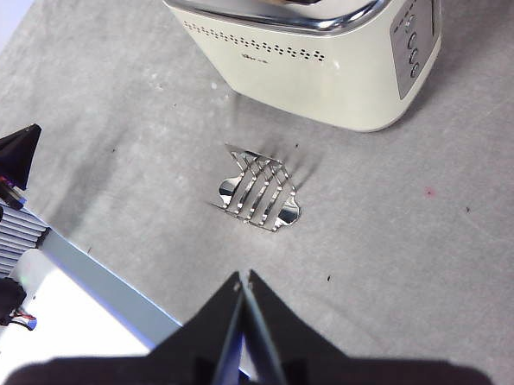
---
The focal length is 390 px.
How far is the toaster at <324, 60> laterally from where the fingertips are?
That's 0.066 m to the right.
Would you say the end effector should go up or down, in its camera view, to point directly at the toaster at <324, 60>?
Shift up, then it points at the toaster at <324, 60>.
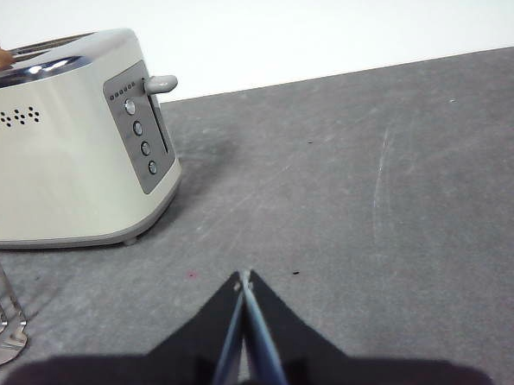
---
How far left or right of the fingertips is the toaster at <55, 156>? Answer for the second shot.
Roughly 0.159 m to the left.
